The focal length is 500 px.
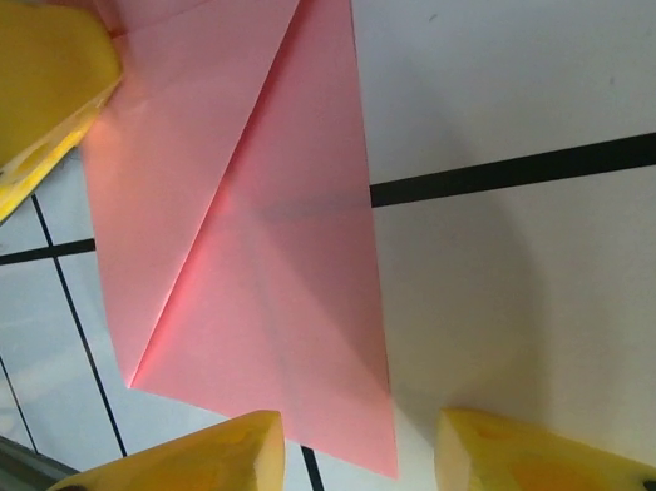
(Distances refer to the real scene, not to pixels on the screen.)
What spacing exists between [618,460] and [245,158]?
84 millimetres

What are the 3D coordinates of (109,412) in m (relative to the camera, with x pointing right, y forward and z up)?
(-0.080, 0.184, -0.062)

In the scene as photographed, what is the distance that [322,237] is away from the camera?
0.316 feet

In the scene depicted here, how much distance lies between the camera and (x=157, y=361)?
0.15m

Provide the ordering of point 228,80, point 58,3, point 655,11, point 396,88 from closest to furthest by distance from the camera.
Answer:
1. point 655,11
2. point 396,88
3. point 228,80
4. point 58,3

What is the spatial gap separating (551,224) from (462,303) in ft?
0.07

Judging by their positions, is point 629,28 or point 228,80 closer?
point 629,28

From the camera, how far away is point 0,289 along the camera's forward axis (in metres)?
0.22

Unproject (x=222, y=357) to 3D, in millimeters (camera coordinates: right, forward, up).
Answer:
(-27, 129, -29)

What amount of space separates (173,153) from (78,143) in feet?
0.14

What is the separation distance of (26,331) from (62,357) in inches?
1.15

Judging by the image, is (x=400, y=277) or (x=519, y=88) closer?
(x=519, y=88)

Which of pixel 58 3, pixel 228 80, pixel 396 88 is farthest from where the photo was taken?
pixel 58 3

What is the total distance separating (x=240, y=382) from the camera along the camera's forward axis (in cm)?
12.7

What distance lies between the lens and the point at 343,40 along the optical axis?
8.2 centimetres

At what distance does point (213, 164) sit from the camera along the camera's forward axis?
0.11 metres

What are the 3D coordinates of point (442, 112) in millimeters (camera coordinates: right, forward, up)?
(17, 75, 20)

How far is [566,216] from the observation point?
2.67 inches

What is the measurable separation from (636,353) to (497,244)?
0.02 meters

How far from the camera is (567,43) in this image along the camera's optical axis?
0.203ft

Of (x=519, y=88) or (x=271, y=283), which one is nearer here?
(x=519, y=88)

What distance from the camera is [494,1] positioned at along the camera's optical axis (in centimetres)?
6.6

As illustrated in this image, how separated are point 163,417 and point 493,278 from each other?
4.89 inches
